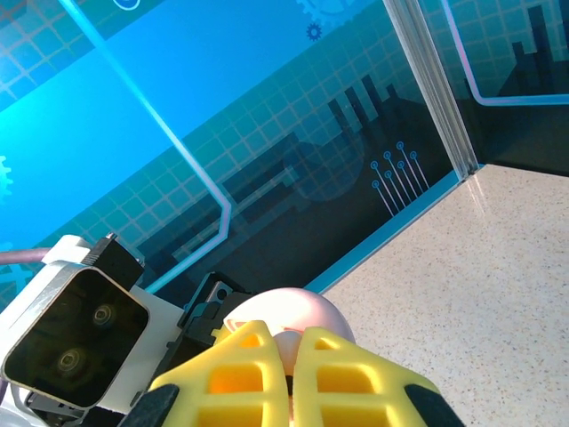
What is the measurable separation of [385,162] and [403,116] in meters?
0.103

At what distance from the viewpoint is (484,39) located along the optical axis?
1.920ft

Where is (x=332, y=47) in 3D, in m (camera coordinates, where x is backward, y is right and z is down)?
(-0.663, 0.089, -0.325)

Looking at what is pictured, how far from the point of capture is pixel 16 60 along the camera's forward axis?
0.526m

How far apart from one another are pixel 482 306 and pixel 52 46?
0.760 metres

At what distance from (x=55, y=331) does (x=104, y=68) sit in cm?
57.1

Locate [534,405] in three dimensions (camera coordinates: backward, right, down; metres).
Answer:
(-0.379, 0.274, 0.207)

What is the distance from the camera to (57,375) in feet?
0.390

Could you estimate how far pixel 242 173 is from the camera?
682 millimetres

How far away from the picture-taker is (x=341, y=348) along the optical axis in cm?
7.7

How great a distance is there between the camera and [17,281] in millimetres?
628

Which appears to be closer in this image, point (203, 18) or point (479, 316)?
point (479, 316)

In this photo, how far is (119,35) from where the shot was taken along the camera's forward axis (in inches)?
21.91

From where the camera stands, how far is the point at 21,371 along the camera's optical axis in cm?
11.0

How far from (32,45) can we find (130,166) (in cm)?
22.4

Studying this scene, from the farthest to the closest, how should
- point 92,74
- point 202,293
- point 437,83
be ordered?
point 437,83, point 92,74, point 202,293

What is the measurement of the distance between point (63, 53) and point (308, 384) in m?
0.661

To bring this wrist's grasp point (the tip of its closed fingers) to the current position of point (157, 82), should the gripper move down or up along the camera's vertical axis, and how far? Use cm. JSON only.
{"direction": "up", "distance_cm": 26.6}

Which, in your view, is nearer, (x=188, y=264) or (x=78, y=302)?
(x=78, y=302)

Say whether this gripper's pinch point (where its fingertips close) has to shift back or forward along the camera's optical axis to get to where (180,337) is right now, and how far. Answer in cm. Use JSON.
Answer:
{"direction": "forward", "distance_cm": 6.6}

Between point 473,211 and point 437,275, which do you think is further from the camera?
point 473,211

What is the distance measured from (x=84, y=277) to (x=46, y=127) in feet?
1.862

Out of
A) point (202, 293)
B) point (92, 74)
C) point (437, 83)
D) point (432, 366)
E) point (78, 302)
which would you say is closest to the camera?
point (78, 302)

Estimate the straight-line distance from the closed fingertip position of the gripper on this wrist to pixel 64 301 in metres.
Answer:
0.082

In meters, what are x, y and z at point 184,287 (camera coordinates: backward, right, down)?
(-0.712, -0.207, 0.145)

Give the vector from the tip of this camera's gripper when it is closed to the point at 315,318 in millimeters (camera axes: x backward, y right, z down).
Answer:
(-9, 7, -5)

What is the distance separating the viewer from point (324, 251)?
2.580 ft
